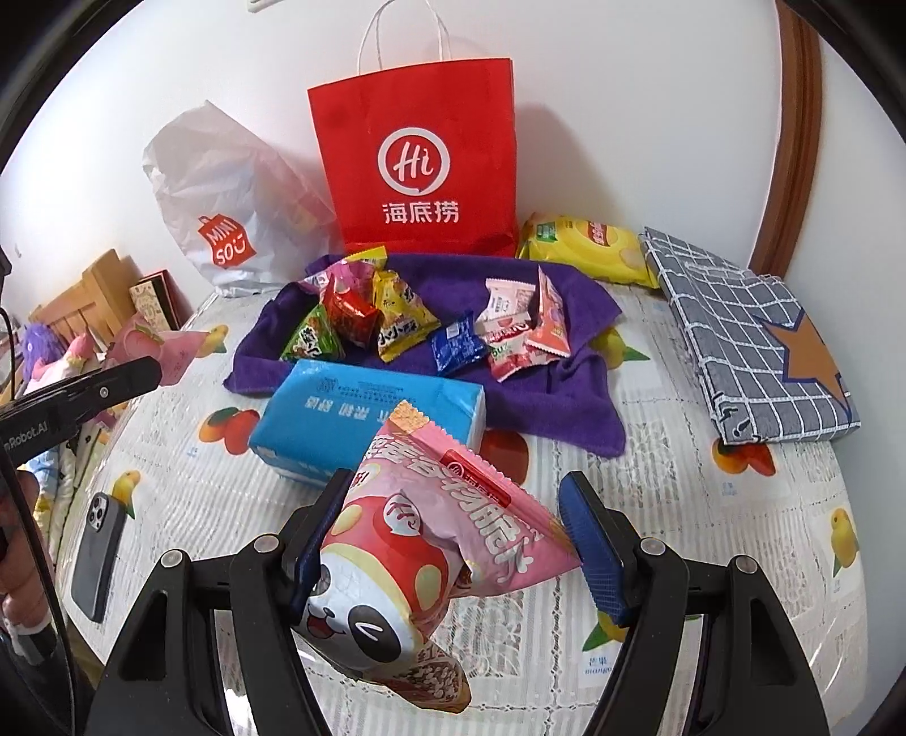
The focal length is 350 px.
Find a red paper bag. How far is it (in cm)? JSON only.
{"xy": [419, 165], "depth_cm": 32.6}
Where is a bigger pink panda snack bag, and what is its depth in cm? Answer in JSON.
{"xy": [414, 555], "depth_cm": 7.0}
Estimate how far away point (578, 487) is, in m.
0.100
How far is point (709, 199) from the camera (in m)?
0.388
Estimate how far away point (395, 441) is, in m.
0.105
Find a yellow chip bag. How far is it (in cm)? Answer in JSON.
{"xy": [589, 249], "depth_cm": 39.1}
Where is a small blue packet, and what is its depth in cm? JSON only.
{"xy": [459, 343], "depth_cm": 30.4}
